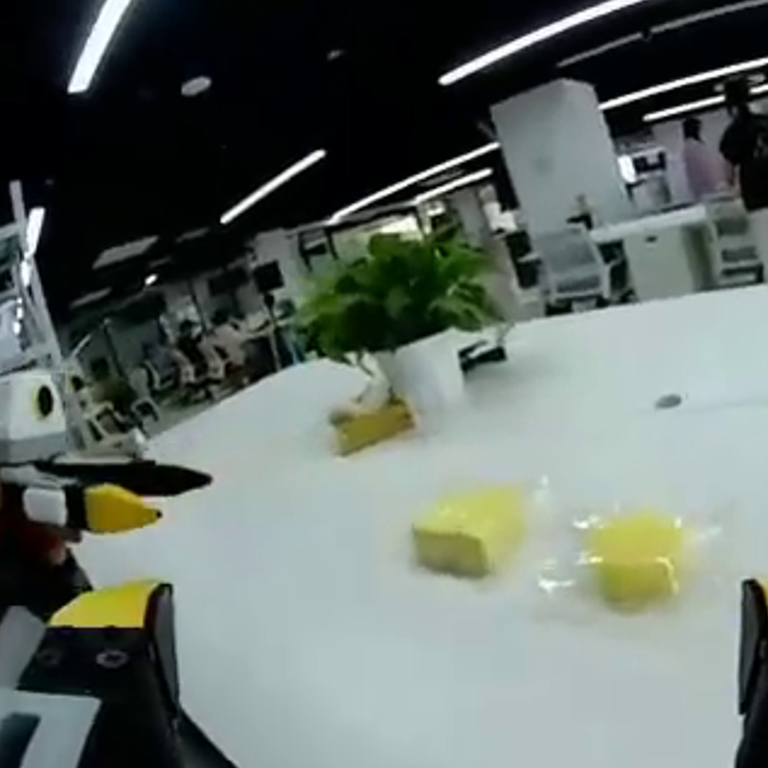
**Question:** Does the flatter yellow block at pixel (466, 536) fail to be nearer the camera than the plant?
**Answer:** no

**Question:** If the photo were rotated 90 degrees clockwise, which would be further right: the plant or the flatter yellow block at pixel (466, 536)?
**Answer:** the plant

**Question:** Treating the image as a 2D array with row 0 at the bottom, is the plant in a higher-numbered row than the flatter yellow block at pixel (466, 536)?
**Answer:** yes

